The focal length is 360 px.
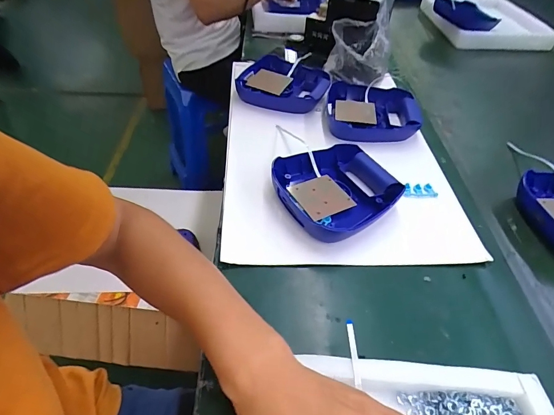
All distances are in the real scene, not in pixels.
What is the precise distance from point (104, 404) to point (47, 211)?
12.01 inches

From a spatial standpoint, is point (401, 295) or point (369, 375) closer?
point (369, 375)

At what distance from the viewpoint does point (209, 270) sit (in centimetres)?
36.6

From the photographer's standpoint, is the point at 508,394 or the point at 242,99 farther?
the point at 242,99

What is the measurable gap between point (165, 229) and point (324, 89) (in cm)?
53.3

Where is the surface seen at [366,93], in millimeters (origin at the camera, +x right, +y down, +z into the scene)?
(195, -248, 773)

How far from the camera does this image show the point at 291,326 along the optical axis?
42.2 cm

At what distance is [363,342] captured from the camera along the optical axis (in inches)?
16.43

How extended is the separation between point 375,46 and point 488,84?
0.591 metres

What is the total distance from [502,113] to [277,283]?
3.437ft

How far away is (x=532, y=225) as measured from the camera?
0.558 meters

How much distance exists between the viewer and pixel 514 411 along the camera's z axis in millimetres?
339

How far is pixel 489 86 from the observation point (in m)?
1.117

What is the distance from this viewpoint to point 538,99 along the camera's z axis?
1.094m

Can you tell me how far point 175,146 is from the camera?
4.690ft

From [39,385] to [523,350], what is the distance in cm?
50.7

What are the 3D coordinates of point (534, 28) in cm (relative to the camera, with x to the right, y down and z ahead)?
(75.9, -52.7, 104.9)

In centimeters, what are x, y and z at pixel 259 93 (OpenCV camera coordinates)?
(-3.5, -23.7, 74.2)

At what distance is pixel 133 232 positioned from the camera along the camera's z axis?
37.3 cm

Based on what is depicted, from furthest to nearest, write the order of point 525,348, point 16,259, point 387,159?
point 387,159 > point 525,348 > point 16,259

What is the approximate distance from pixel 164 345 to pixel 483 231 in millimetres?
740

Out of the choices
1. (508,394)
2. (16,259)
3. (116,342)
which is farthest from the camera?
(116,342)

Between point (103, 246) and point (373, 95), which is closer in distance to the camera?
point (103, 246)
